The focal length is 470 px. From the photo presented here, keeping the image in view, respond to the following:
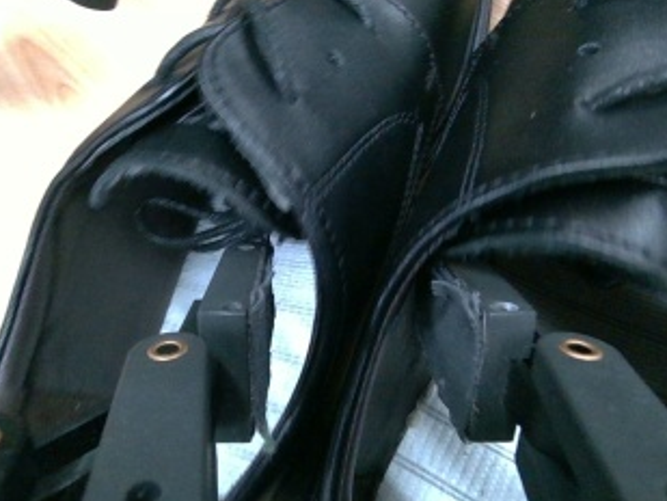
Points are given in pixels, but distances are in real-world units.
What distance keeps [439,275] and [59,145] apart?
0.720ft

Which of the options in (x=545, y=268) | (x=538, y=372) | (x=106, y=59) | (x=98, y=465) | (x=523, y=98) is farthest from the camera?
(x=106, y=59)

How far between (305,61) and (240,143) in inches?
1.15

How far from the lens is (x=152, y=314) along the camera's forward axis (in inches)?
6.91

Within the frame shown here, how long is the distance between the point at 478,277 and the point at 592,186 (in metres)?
0.025

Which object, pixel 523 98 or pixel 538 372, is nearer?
pixel 538 372

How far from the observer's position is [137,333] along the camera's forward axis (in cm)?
17.0

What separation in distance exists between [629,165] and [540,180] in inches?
0.52

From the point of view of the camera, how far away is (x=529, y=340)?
0.252ft

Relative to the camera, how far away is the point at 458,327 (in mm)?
84

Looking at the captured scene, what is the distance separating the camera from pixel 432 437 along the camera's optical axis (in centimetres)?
15.8

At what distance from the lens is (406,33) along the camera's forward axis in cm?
14.2

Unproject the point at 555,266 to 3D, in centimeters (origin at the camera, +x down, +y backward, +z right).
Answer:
(0.5, -16.0, 7.4)

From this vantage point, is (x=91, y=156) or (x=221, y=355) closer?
(x=221, y=355)

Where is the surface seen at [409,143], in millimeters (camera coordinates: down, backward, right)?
(-30, -134, 21)

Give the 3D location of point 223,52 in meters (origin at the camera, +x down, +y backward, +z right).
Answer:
(-0.039, -0.091, -0.022)

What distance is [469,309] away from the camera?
0.080m

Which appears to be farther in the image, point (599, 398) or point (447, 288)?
point (447, 288)

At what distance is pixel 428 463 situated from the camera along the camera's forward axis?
15.6cm

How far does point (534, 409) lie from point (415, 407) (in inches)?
3.52

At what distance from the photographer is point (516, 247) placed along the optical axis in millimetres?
84

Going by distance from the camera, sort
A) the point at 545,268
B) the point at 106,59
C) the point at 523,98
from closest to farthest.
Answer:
the point at 523,98
the point at 545,268
the point at 106,59

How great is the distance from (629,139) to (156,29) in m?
0.230
